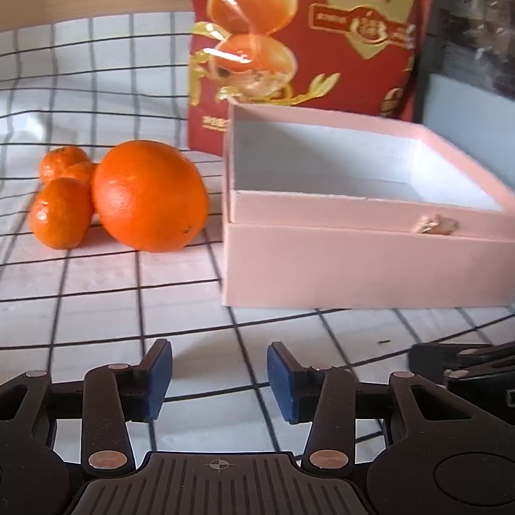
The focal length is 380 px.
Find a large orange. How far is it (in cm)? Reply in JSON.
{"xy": [151, 197], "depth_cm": 20.5}
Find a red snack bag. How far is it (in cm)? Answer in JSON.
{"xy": [315, 18], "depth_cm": 29.8}
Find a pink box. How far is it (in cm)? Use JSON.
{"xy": [329, 197], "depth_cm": 16.8}
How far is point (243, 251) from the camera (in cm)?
18.3
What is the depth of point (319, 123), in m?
0.331
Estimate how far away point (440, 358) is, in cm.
14.8
